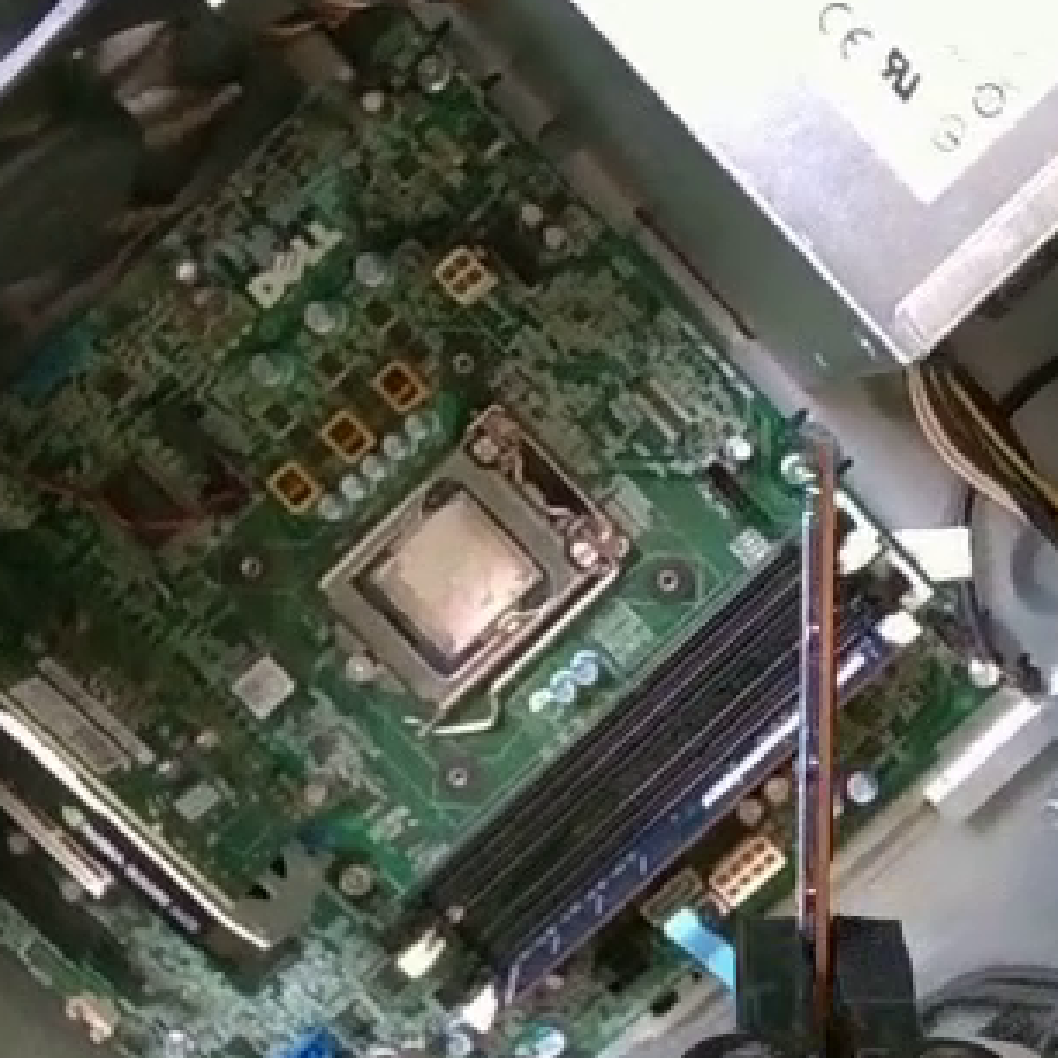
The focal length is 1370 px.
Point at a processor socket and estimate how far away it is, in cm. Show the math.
Location: (489, 558)
Edge pixels: (381, 662), (570, 474)
Apparent size = √((570 - 381)² + (662 - 474)²) = 267 px
True size ≈ 6.8 cm
Distance from the camera = focal length · true size / apparent size = 1370 · 6.8 / 267 = 34.9 cm
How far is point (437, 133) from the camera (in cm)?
33.4
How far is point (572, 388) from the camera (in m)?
0.344
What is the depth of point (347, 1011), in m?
0.364
